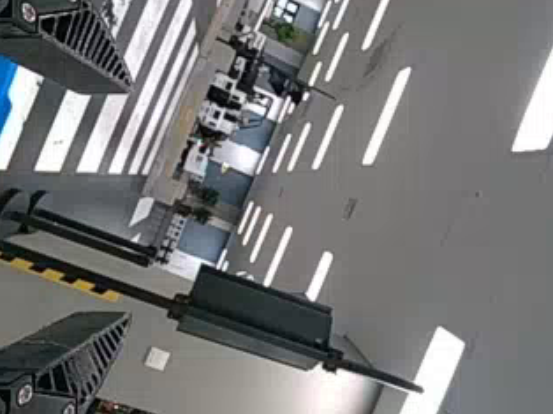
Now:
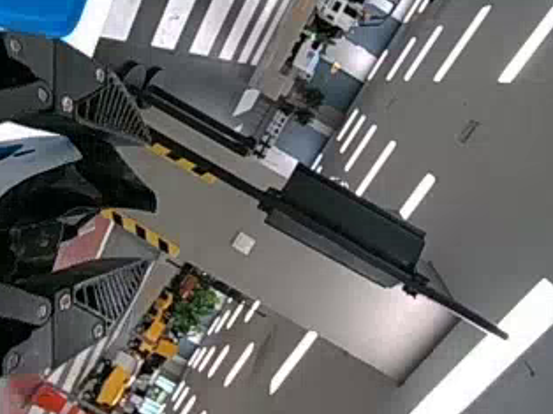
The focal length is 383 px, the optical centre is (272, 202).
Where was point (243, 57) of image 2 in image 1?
[134, 169]
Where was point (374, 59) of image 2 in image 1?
[258, 155]
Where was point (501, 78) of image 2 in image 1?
[364, 161]
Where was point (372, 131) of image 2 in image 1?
[269, 220]
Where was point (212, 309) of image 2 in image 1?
out of view
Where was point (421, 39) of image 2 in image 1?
[295, 135]
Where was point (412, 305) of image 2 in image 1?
[337, 383]
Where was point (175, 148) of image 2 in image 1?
[69, 271]
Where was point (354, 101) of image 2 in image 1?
[248, 194]
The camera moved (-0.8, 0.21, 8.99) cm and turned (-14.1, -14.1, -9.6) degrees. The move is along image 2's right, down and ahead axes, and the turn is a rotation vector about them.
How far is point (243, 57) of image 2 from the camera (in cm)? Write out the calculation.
Same point in image 1: (134, 169)
Lens distortion: small
With the camera's turn undone = (134, 169) rotated by (14.1, 14.1, 9.6) degrees = (244, 59)
Disparity in y = 59 - 57 = 2 px, too small to triangulate
Depth ≈ 473.9 cm
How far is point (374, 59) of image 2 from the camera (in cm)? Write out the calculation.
Same point in image 1: (258, 155)
Lens distortion: small
With the camera's turn undone = (258, 155) rotated by (14.1, 14.1, 9.6) degrees = (373, 58)
Disparity in x = 373 - 374 = -1 px, too small to triangulate
Depth ≈ 1088.6 cm
